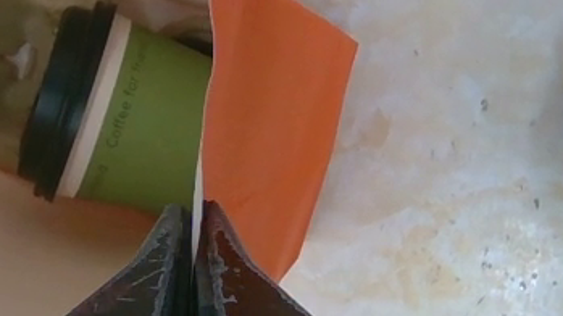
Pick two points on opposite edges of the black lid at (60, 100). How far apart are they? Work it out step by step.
Actual size ≈ 7.6 cm
Edges: (33, 184), (90, 11)
Size in the image = √((90 - 33)² + (184 - 11)²) = 182 px
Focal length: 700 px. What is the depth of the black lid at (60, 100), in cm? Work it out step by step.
Depth = focal length × actual size / size in the image = 700 × 7.6 / 182 = 29.2 cm
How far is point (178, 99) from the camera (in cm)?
28.4
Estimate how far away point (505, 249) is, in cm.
35.8
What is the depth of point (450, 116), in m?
0.37
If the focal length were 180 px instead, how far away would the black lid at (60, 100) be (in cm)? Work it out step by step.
Depth = focal length × actual size / size in the image = 180 × 7.6 / 182 = 7.5 cm
